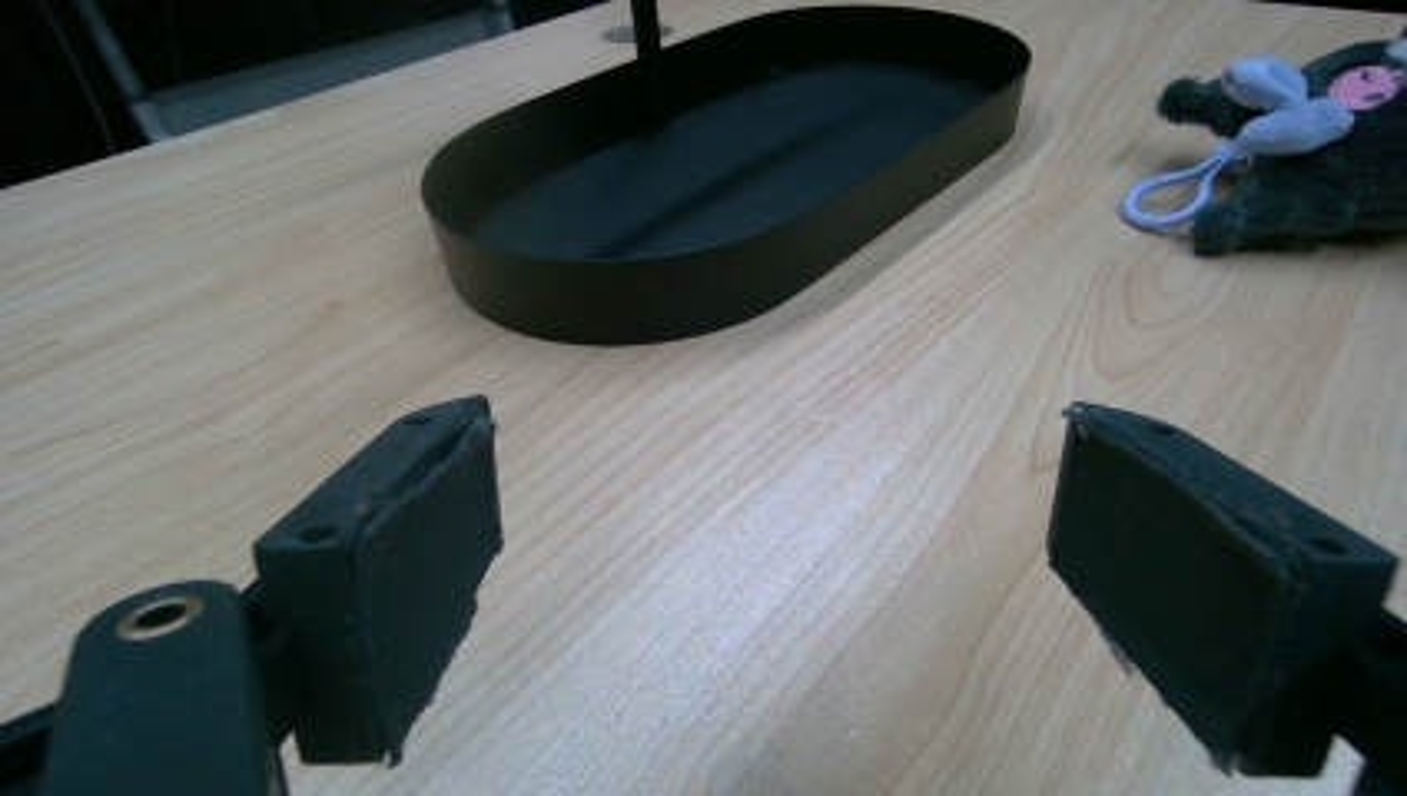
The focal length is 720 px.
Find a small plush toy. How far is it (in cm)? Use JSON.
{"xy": [1312, 124], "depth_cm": 23.0}
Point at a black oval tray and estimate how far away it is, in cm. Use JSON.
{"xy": [642, 217], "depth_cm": 28.6}
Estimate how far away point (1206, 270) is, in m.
0.240
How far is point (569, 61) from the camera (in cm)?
45.2
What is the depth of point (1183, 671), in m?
0.071
